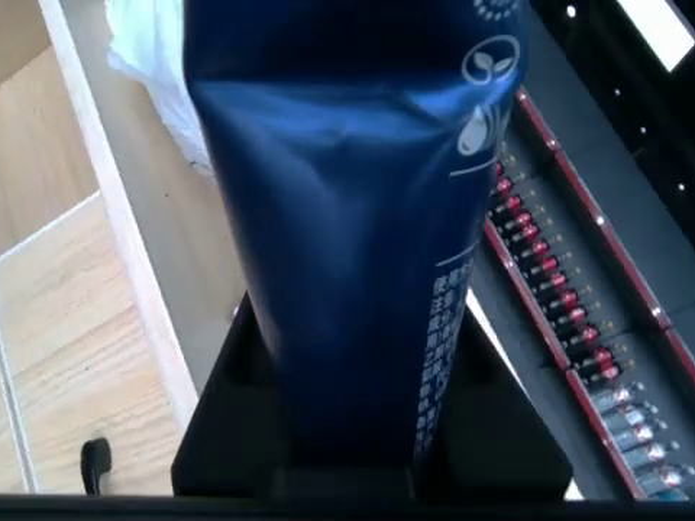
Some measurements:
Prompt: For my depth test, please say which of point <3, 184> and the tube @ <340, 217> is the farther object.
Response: Point <3, 184> is farther.

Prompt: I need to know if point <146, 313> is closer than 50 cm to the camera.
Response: yes

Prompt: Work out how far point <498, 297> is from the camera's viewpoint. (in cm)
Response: It's 200.7 cm away.

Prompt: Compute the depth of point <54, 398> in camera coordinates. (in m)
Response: 0.325 m from the camera.

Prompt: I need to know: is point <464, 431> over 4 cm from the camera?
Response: yes

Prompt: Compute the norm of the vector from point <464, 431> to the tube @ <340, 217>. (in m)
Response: The distance is about 0.043 m.

